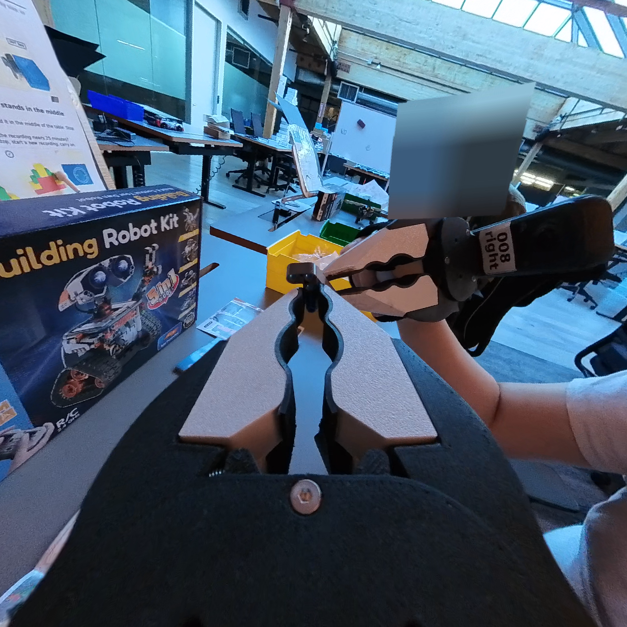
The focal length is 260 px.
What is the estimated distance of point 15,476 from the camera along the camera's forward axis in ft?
0.817

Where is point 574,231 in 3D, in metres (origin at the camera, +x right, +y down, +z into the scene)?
(0.163, -0.051, 0.165)

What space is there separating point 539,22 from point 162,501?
25.740 feet

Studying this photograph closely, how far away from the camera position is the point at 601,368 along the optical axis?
4.923 ft

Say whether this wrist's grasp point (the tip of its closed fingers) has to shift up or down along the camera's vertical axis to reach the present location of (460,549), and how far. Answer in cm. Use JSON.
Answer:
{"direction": "down", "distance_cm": 5.3}

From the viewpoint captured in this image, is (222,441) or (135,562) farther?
(222,441)

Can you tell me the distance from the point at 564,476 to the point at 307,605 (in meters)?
2.101

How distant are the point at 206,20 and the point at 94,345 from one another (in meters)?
7.293

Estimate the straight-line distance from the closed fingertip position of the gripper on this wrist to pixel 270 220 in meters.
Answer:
1.055

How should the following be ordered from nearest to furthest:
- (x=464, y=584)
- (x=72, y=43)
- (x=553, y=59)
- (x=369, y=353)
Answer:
(x=464, y=584) → (x=369, y=353) → (x=72, y=43) → (x=553, y=59)

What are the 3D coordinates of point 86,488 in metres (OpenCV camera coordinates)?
(-0.221, 0.170, 0.256)

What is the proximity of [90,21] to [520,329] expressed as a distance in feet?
20.751

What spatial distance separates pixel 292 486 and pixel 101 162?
48.2cm

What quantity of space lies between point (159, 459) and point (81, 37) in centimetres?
552.6

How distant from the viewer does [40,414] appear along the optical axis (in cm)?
25.3

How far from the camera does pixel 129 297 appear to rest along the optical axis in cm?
30.3

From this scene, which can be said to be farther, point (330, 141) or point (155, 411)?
point (330, 141)

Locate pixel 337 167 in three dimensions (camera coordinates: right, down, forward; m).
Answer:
(0.359, -2.214, 3.986)

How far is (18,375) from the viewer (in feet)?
0.722

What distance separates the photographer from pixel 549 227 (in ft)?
0.583

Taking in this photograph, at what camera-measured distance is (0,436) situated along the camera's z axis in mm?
225

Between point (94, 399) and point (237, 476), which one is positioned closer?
point (237, 476)

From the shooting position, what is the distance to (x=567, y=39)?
185.12 inches

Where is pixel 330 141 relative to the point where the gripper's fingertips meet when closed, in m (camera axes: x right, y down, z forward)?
(0.237, -2.303, 3.400)

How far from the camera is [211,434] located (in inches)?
2.56

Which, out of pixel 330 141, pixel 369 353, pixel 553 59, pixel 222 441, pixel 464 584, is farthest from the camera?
pixel 553 59

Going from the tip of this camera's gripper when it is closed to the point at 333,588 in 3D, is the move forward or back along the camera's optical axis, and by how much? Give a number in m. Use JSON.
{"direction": "back", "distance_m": 0.113}
